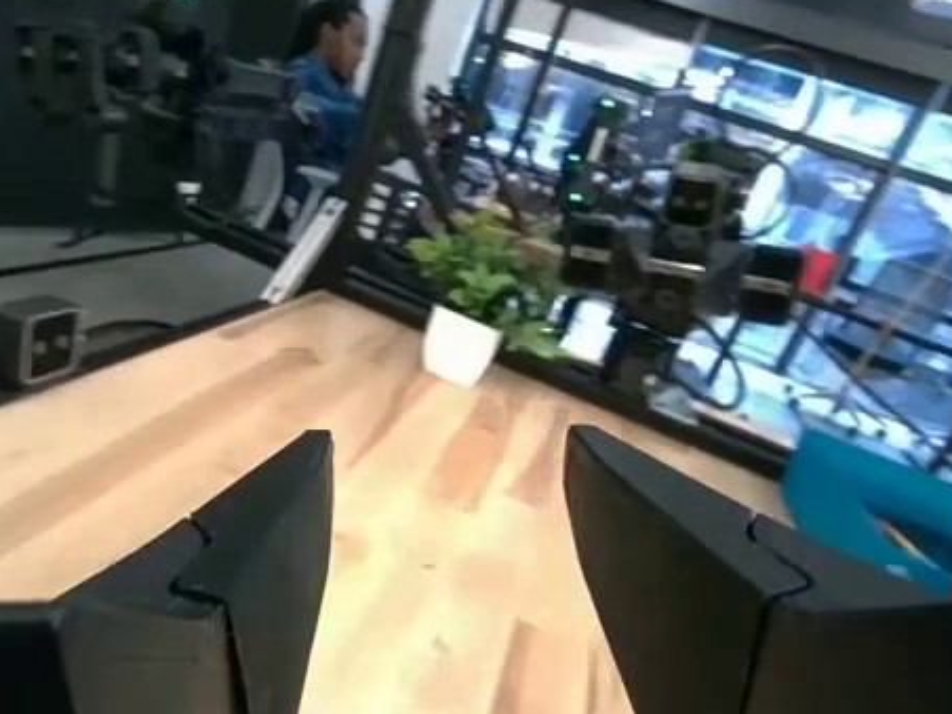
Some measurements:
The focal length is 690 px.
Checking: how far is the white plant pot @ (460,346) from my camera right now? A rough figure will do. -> That's 66cm.
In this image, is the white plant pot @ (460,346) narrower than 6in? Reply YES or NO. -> YES
